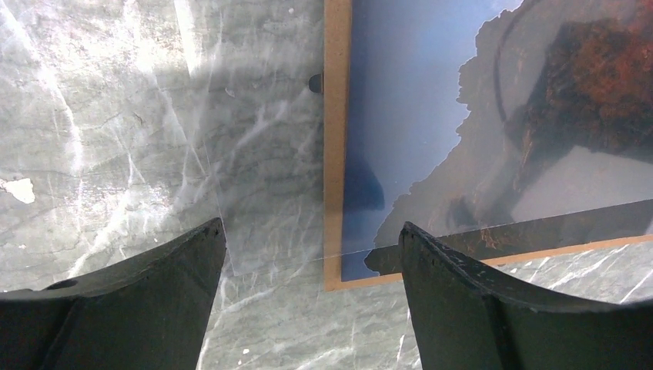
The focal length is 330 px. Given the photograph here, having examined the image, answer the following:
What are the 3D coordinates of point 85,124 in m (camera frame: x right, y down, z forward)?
(-0.088, -0.023, 0.120)

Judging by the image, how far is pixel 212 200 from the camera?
0.476ft

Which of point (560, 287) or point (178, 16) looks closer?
point (178, 16)

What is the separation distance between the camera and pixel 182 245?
10.7cm

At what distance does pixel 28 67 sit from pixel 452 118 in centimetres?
16.0

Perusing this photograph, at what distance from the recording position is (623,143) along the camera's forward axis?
6.92 inches

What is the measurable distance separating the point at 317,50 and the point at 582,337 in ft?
0.376

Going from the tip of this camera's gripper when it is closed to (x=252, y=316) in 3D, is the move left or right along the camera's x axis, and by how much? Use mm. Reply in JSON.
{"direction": "left", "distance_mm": 34}

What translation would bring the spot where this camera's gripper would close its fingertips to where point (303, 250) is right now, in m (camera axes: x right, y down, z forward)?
(-0.005, 0.015, 0.019)

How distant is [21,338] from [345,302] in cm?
15.8

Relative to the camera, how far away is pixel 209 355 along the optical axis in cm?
18.9

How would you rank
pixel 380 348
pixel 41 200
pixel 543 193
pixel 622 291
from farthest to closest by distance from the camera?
pixel 622 291, pixel 380 348, pixel 543 193, pixel 41 200

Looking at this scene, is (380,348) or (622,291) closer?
(380,348)

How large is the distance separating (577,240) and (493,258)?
6.0 cm

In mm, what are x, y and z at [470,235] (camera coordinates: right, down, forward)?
(80, 27, 183)

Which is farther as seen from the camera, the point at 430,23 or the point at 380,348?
the point at 380,348

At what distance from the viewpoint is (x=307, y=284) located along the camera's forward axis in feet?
0.589

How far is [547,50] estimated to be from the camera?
0.142m

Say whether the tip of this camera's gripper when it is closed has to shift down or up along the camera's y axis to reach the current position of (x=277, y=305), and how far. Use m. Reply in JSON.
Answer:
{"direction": "down", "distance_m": 0.048}

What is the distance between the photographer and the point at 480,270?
8.9cm

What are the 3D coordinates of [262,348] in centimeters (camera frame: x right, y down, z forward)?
(-3.7, 9.6, 19.6)

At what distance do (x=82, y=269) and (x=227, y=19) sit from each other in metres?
0.125

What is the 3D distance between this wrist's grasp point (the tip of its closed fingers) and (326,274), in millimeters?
38

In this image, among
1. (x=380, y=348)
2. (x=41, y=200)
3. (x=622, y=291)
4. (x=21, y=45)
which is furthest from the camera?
(x=622, y=291)

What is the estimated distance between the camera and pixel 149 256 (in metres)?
0.098

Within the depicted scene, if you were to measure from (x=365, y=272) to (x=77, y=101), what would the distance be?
0.482 feet

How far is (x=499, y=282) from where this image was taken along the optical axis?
0.081m
